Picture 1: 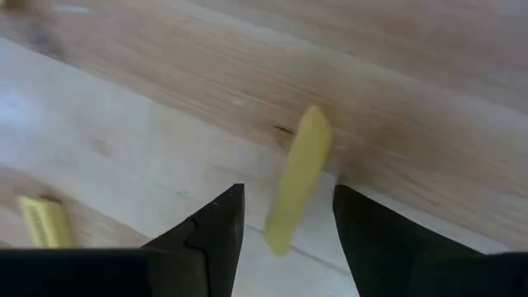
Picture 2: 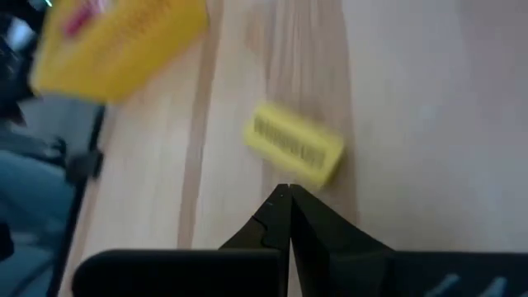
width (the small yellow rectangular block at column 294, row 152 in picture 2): 2.3 centimeters.
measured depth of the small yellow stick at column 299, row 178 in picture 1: 11.3 centimeters.
